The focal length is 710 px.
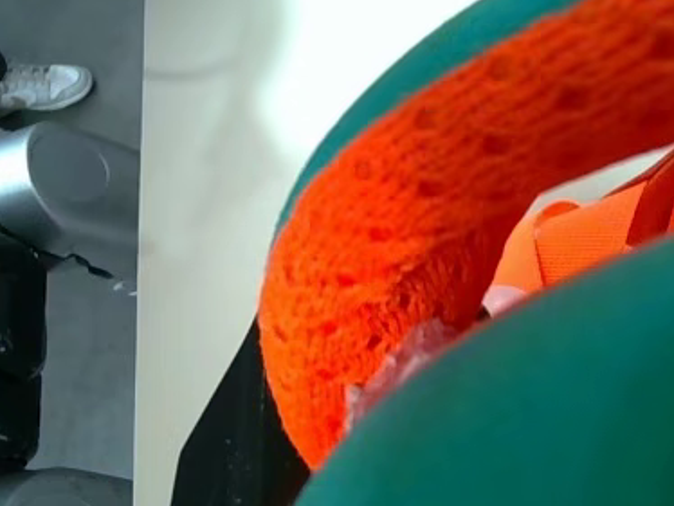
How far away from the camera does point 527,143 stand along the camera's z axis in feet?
0.185

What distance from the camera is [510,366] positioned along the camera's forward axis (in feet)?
0.185

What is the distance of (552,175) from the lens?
5.9 cm

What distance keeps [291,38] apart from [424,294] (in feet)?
0.884

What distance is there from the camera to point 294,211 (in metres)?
0.062

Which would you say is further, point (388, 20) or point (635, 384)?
point (388, 20)

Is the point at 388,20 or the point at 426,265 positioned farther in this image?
the point at 388,20

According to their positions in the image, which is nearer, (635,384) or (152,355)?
(635,384)

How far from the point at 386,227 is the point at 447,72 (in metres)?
0.014

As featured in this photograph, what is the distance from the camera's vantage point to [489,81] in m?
0.055

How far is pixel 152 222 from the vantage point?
0.933 ft

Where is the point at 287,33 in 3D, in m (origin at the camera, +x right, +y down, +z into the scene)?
(-0.022, -0.098, 0.314)

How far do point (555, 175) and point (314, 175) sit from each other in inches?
0.79

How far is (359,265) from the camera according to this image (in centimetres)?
6.1

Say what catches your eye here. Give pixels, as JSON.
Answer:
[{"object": "orange mesh strap", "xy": [545, 137]}]

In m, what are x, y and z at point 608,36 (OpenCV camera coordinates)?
(0.019, -0.016, 0.051)

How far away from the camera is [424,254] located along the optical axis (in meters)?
0.062

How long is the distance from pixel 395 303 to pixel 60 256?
0.414 m
